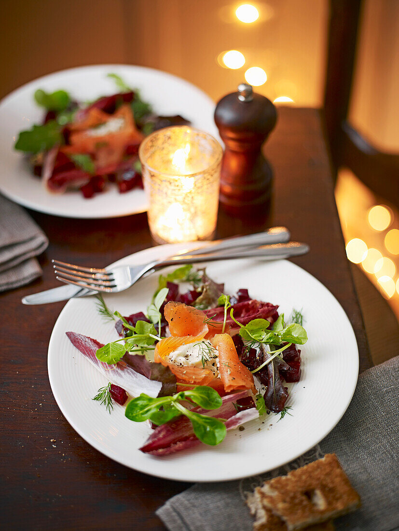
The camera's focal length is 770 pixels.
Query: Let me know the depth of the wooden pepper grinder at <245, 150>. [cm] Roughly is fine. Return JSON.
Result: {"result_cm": 68}
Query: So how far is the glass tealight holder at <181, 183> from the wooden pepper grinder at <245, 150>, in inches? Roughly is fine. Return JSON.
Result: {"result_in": 3}
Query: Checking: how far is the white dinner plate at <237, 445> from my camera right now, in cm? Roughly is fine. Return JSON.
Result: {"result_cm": 52}
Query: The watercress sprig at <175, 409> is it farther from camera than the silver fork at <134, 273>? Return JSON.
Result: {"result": false}
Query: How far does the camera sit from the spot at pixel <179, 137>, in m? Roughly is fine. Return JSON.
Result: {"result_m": 0.68}
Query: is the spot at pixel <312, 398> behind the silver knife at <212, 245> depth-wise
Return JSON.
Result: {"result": false}
